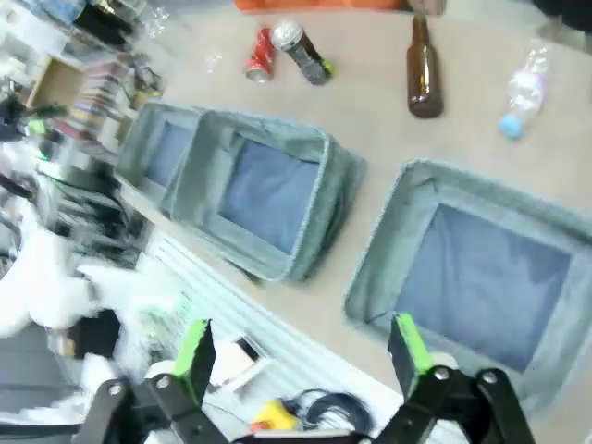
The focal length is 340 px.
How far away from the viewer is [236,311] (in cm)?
75.8

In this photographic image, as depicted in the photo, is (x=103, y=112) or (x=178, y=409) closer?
(x=178, y=409)

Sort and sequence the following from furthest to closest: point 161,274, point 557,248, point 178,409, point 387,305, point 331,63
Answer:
1. point 161,274
2. point 331,63
3. point 387,305
4. point 557,248
5. point 178,409

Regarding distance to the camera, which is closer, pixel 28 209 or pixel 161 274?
pixel 161 274

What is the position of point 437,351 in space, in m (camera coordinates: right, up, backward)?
(0.180, -0.156, -0.376)

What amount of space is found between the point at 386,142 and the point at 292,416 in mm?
541

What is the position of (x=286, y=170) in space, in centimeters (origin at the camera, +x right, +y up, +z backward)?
(-1.7, 10.1, -57.3)

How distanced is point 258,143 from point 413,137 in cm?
29.1

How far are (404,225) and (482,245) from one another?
0.110m

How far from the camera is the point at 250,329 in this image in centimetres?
72.4

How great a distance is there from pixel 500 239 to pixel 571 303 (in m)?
0.127

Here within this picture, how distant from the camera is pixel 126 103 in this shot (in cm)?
173.9

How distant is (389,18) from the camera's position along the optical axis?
527 millimetres

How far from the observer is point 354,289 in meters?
0.391

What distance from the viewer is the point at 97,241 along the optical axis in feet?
6.736

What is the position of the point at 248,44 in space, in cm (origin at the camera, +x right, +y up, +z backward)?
(-11.7, 45.0, -72.2)

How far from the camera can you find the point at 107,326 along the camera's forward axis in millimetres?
1776

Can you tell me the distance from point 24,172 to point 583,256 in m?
2.371

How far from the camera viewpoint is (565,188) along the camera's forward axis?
33.2cm

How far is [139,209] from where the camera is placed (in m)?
0.851

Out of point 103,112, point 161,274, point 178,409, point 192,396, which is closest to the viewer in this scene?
point 178,409

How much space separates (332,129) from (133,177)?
558 mm

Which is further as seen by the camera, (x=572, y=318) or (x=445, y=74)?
(x=445, y=74)
